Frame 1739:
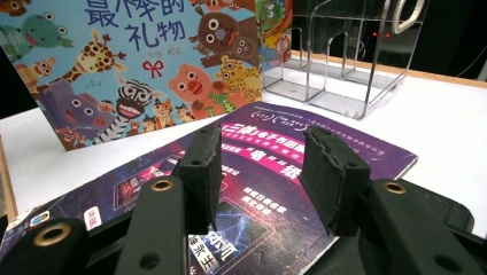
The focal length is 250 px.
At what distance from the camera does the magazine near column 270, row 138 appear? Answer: 0.218 m
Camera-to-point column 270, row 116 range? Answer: 0.253 m
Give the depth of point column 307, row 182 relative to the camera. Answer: 0.103 m
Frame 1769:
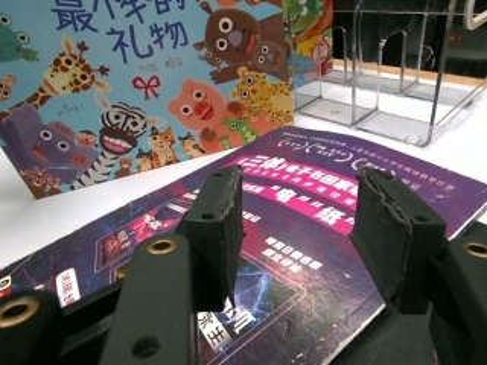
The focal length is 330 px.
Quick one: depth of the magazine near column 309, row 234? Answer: 0.166 m
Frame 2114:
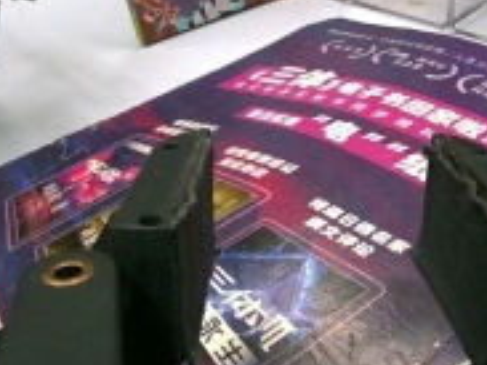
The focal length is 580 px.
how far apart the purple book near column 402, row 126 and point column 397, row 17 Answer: 0.190 m
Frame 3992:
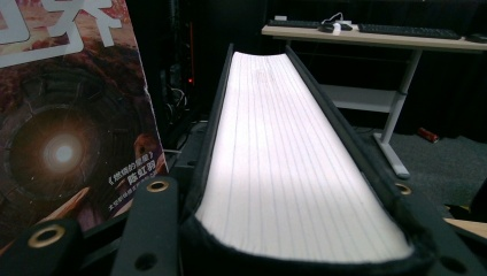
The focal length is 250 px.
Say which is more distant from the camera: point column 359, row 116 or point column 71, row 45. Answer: point column 359, row 116
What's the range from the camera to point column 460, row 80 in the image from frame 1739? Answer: 0.366 m
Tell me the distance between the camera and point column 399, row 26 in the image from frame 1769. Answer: 0.330 m
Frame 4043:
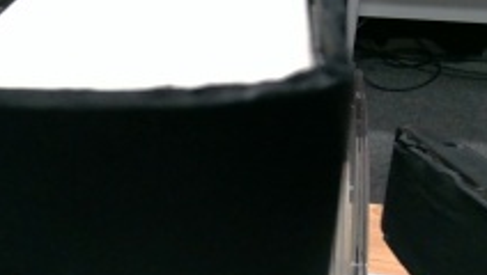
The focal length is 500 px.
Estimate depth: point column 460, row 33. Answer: 1.998 m
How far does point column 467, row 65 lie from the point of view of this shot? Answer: 1.965 m
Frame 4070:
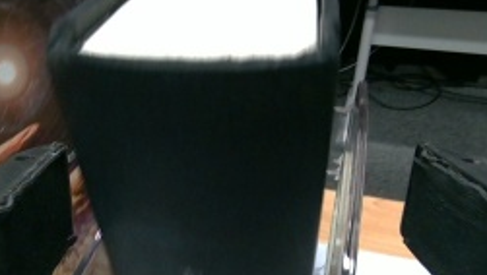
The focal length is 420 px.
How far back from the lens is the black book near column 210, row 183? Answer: 0.056 m
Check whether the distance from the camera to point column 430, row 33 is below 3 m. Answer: yes
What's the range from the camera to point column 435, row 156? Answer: 0.092 m
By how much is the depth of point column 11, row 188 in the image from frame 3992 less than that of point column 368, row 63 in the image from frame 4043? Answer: 1.862 m
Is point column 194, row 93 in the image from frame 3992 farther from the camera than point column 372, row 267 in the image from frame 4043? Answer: yes
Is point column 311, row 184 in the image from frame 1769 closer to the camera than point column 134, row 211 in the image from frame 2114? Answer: no
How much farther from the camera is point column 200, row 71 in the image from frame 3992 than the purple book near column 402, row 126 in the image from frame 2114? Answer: 1.593 m
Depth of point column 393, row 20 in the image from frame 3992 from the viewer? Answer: 1.564 m
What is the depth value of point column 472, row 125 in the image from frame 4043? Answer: 1.657 m
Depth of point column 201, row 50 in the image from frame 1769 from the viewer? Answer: 0.292 m
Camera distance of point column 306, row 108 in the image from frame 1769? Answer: 0.391 m
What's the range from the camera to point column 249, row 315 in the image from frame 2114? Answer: 0.145 m
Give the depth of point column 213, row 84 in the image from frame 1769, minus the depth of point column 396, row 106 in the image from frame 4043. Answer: -1.428 m
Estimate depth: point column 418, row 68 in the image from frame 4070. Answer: 2.054 m
